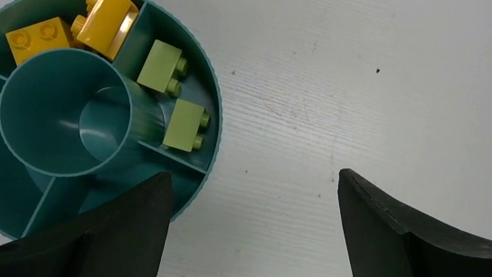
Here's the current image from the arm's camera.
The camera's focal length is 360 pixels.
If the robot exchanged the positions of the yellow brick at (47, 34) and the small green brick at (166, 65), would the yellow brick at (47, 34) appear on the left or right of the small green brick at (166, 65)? Right
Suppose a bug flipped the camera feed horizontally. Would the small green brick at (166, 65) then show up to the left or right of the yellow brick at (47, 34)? Left
